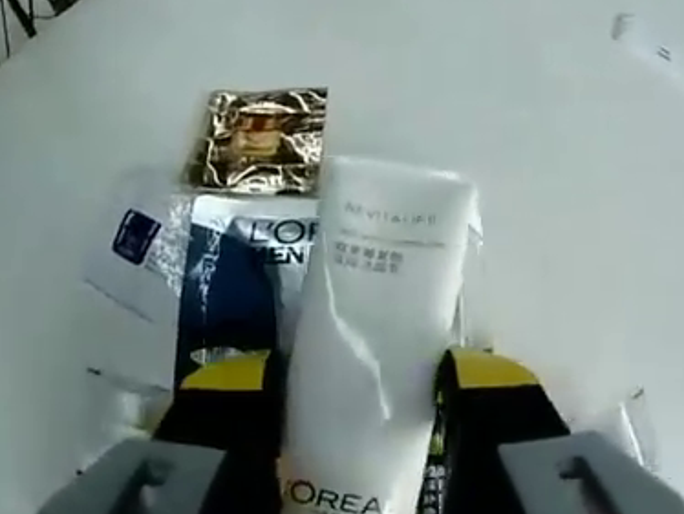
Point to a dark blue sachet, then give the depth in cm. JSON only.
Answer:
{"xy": [238, 288], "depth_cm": 14.4}

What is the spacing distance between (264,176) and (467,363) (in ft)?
0.370

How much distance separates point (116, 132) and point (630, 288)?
27.1cm

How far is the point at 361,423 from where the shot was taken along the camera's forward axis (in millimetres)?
101

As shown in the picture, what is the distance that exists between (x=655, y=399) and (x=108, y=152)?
291 millimetres

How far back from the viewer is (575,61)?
184 millimetres

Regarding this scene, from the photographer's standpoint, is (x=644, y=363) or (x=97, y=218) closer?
(x=644, y=363)

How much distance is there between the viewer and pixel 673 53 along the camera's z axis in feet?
0.613

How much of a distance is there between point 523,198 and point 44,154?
0.271 meters

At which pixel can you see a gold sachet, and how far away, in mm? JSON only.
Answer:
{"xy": [262, 136], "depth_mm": 171}

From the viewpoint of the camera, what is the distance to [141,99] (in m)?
0.192

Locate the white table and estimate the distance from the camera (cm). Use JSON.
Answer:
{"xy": [549, 96], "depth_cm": 17.4}

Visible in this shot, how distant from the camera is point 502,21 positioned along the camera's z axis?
0.200 metres

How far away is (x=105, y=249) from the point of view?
0.155 metres

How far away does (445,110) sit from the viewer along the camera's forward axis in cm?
17.3

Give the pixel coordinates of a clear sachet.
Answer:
(138, 242)

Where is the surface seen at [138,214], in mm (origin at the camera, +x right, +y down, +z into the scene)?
(-95, -16, 161)

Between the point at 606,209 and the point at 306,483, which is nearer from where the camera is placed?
the point at 306,483

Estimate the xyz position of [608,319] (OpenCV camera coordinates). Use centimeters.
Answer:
(10.7, 3.1, 13.0)

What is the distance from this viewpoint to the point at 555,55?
186mm

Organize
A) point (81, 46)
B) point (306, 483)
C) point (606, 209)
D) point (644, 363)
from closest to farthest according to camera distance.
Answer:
1. point (306, 483)
2. point (644, 363)
3. point (606, 209)
4. point (81, 46)
